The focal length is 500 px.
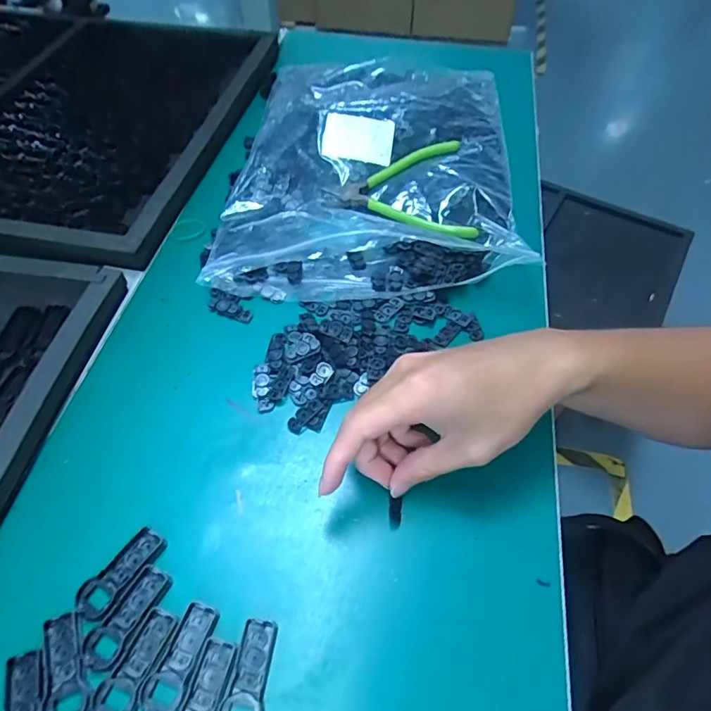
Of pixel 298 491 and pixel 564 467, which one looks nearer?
pixel 298 491

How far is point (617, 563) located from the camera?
17.13 inches

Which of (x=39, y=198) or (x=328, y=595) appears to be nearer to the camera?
(x=328, y=595)

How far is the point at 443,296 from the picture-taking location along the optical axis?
1.403 ft

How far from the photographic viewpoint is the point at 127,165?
501 millimetres

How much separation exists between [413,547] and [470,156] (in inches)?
14.73

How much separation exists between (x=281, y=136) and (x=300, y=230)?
5.23 inches

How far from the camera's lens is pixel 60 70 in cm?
61.8

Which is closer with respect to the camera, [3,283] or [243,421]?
[243,421]

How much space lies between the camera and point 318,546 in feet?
1.02

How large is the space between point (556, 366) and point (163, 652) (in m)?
0.27

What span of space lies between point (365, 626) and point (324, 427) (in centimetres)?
12.8

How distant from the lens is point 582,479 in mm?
1080

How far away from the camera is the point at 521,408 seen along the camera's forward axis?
0.926 feet

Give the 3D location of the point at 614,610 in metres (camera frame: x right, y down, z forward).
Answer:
(0.212, 0.209, 0.410)

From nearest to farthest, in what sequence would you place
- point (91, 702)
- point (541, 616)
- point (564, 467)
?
point (91, 702), point (541, 616), point (564, 467)

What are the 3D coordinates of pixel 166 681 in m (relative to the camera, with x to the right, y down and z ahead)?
(-0.100, 0.173, 0.266)

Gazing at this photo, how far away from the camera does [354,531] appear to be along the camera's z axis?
1.045 ft

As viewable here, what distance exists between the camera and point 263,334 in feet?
1.32

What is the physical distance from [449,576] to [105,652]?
19.8cm

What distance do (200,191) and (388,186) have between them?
19.6cm

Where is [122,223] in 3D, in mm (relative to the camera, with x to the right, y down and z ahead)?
(-210, -119, 453)

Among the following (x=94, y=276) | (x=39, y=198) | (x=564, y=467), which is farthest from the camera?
(x=564, y=467)
